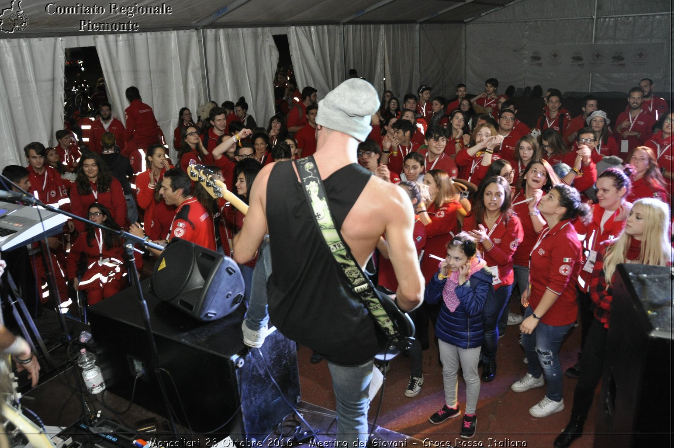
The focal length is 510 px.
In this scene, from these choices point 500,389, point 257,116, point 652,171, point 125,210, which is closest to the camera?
point 500,389

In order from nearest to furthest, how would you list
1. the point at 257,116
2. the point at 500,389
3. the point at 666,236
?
the point at 666,236 → the point at 500,389 → the point at 257,116

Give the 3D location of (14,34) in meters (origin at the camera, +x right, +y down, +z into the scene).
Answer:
(-3.44, -2.02, 5.46)

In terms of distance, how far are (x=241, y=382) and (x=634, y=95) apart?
6575 mm

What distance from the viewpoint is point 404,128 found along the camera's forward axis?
5688 millimetres

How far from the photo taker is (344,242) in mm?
1767

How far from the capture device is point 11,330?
3608mm

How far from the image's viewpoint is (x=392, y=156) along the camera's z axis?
18.9 ft

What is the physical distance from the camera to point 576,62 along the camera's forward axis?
38.7ft

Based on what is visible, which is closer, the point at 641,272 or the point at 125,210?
the point at 641,272

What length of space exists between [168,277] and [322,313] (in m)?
1.12

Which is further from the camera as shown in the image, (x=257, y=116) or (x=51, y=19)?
(x=257, y=116)

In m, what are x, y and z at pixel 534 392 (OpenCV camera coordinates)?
(1.32, 1.12, 3.40)

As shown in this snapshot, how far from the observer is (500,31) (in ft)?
42.2

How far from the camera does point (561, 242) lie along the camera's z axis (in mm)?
2960

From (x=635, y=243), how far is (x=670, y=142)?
3.09 metres

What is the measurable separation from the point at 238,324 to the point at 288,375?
464 mm

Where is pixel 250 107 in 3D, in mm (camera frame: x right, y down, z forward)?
(-1440, -1935, 8502)

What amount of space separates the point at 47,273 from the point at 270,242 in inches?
123

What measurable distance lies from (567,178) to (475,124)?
103 inches

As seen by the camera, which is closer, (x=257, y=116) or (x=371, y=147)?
(x=371, y=147)

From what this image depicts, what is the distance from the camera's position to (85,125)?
6.76 m

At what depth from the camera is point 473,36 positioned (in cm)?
1346
